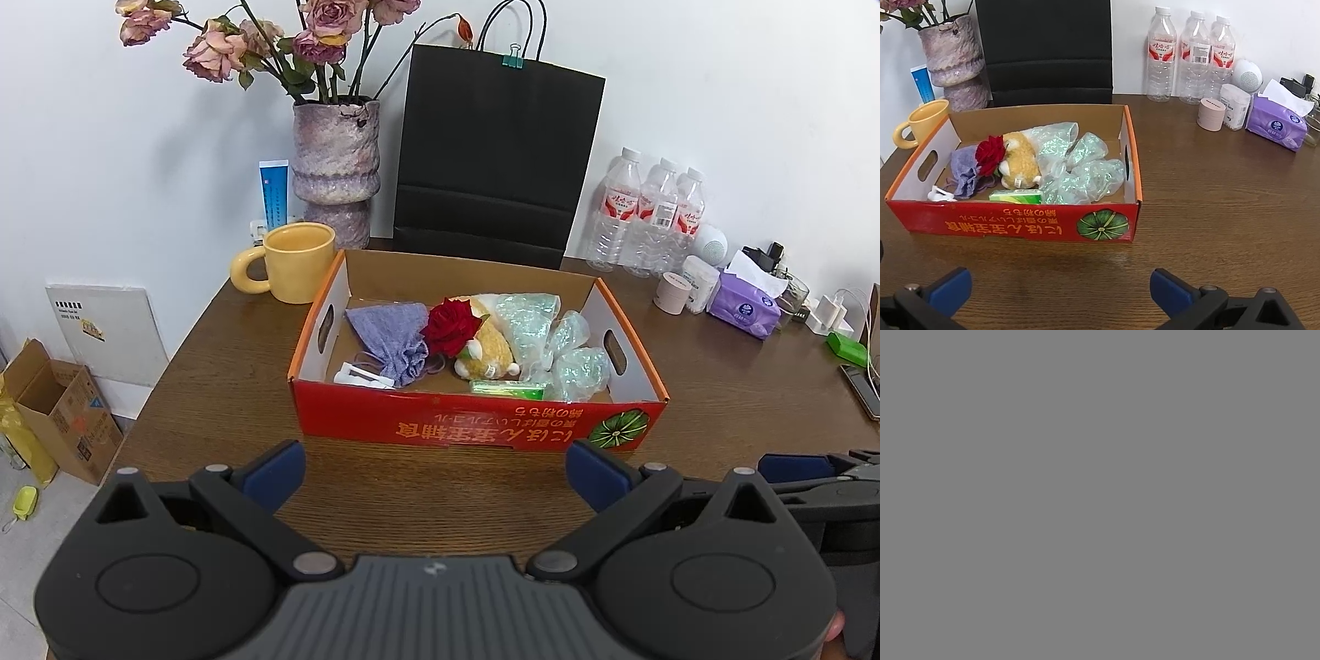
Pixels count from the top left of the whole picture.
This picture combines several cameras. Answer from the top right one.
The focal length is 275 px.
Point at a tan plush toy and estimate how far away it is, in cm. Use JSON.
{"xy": [1020, 162], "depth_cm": 37.3}
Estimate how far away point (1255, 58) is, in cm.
48.0
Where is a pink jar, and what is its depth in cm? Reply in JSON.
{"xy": [1212, 114], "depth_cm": 46.5}
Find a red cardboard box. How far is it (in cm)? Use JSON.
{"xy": [1021, 227], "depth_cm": 32.3}
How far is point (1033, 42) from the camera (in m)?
0.450
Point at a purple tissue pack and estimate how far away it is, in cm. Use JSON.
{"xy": [1277, 127], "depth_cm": 42.4}
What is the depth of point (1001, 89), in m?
0.532
